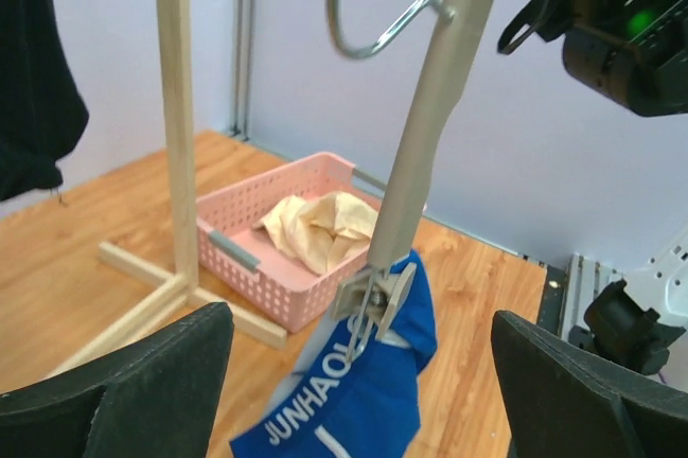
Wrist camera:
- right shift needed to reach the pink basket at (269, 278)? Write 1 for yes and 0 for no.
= 0
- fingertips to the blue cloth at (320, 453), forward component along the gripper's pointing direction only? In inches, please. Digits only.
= 0.6
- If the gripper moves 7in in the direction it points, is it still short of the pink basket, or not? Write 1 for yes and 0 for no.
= 1
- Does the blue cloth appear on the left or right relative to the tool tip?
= left
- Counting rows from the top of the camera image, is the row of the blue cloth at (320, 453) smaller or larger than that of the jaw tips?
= larger
